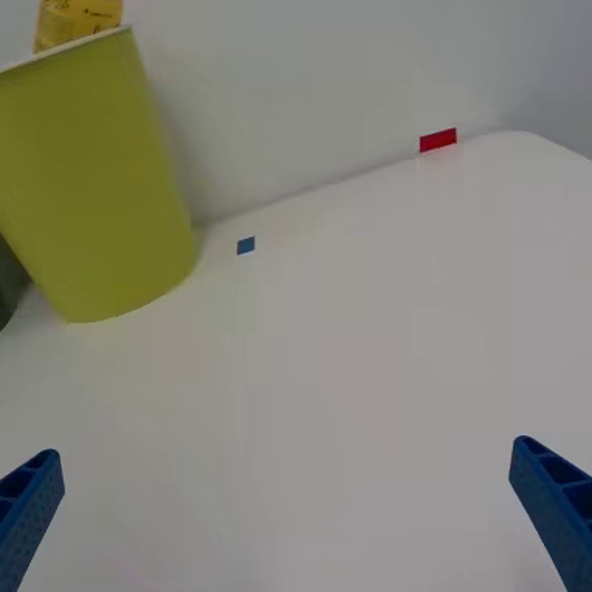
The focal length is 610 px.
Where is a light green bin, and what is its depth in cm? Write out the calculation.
Pixel: (65, 177)
Edge pixels: (22, 65), (108, 316)
Span in pixels = sqrt((108 - 22)**2 + (316 - 65)**2) = 265 px
Physical span ~ 22.8 cm
Depth = focal length * physical span / span in pixels = 610 * 22.8 / 265 = 52.5 cm
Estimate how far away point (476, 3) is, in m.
0.639
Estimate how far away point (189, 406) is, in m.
0.402
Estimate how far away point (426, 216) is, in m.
0.554
